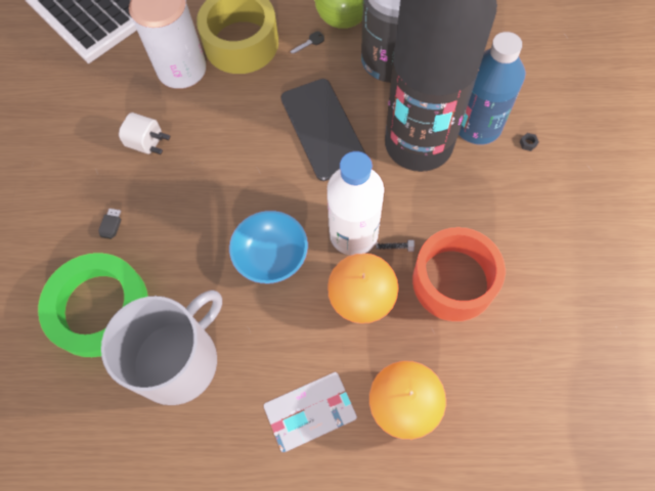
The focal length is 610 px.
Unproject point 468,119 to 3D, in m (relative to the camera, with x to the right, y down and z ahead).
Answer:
(0.169, -0.152, 0.728)

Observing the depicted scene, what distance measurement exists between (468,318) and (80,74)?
0.600 meters

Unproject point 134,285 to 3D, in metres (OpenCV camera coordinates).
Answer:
(-0.215, 0.045, 0.678)

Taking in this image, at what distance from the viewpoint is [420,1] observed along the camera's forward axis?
0.528 meters

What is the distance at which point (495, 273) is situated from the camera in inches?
25.64

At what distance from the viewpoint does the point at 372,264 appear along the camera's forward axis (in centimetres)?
63.5

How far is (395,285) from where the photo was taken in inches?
25.30

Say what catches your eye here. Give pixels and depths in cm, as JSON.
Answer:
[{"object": "mug", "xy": [162, 348], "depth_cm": 67.1}, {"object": "bottle", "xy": [354, 205], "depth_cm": 59.9}]

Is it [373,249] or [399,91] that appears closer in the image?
[399,91]

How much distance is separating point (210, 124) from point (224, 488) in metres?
0.440

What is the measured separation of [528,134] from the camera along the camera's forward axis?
2.476 ft

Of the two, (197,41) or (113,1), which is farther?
(113,1)

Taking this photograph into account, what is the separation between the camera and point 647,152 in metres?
0.752

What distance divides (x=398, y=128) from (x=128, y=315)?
1.166 ft

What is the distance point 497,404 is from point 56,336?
0.479 m

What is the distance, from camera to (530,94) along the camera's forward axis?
0.789 meters

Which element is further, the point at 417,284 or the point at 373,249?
the point at 373,249

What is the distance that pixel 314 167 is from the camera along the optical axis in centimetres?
74.8
